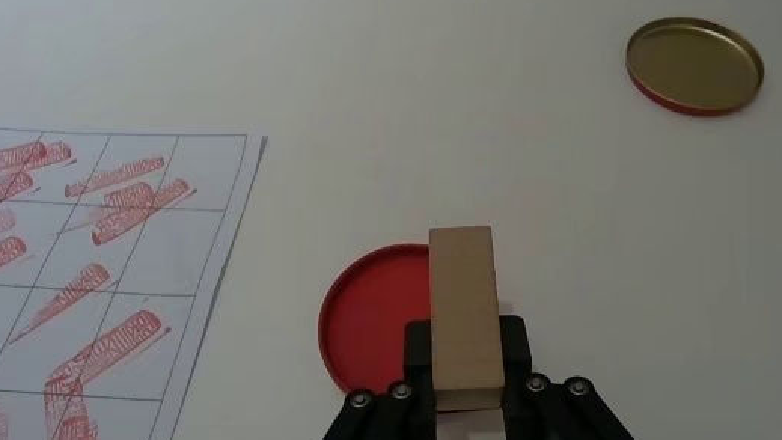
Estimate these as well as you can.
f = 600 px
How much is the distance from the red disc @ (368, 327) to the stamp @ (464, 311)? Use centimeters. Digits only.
6.7
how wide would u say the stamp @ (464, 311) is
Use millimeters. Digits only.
19
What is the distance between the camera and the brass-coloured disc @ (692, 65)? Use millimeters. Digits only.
301
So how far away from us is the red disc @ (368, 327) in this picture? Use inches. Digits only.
8.6
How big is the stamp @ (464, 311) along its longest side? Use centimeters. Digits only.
5.0
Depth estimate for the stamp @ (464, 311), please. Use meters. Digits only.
0.164
